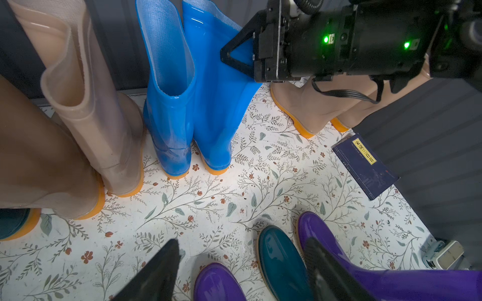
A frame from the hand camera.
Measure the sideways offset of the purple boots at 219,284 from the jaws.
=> 1.4 inches to the left
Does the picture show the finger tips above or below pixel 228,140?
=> below
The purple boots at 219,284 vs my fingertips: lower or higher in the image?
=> lower
